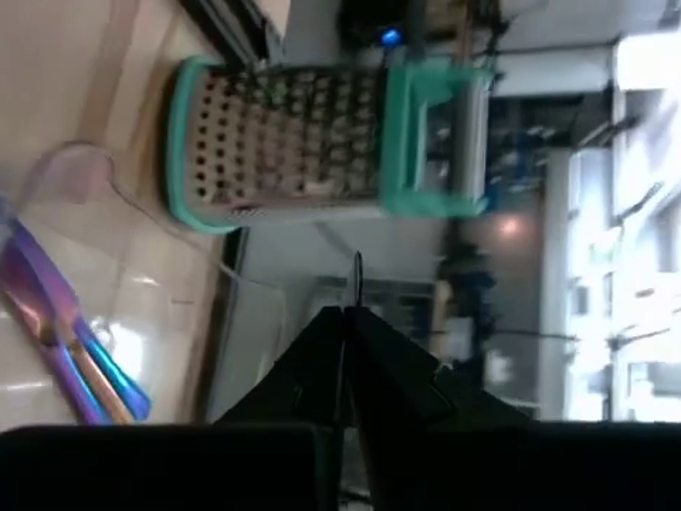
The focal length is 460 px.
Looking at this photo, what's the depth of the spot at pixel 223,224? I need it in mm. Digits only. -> 405
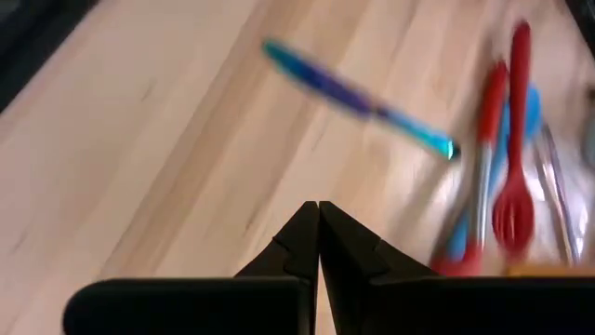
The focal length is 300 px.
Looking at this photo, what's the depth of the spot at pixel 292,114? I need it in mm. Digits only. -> 210
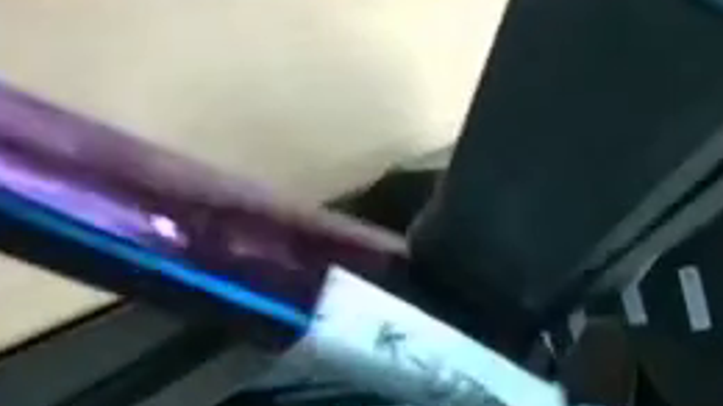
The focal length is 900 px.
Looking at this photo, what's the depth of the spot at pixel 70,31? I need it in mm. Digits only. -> 144
